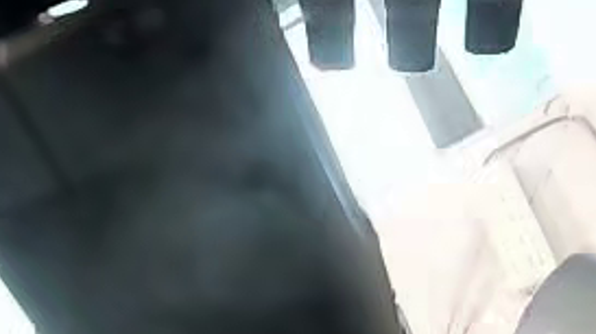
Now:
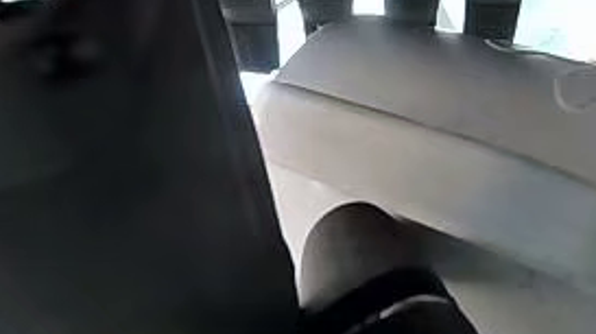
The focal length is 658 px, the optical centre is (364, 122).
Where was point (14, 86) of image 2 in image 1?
on the gripper
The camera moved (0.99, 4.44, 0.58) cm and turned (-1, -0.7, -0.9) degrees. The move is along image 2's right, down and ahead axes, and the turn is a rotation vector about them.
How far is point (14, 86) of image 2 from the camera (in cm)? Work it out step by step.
Same point in image 1: it moves with the camera, so can't triangulate
Depth ≈ 4.3 cm
